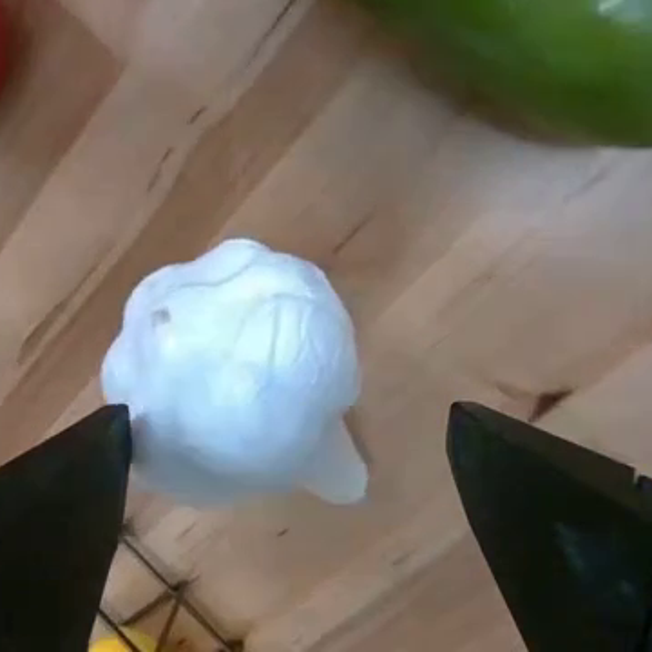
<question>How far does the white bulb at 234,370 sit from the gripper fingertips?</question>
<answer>Estimated at 1.6 centimeters.</answer>
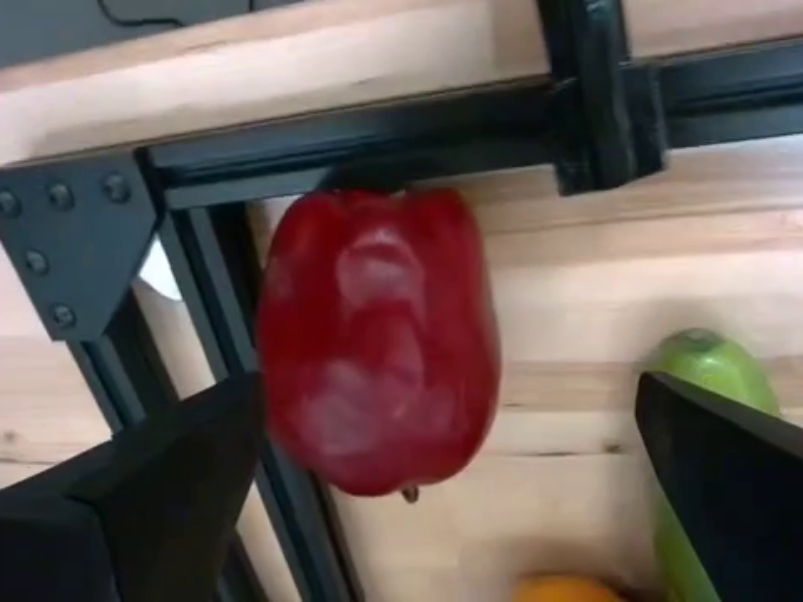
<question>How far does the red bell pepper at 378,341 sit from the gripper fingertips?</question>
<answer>Estimated at 2.4 centimeters.</answer>
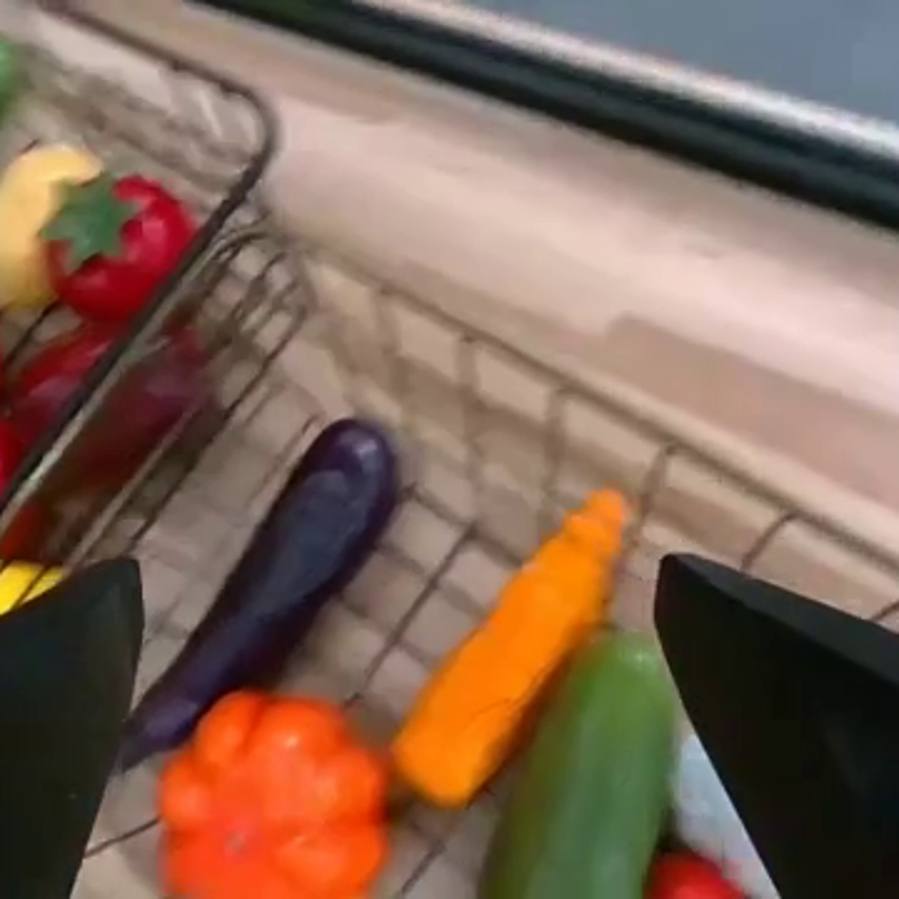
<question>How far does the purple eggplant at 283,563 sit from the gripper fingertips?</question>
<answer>Estimated at 20.0 centimeters.</answer>
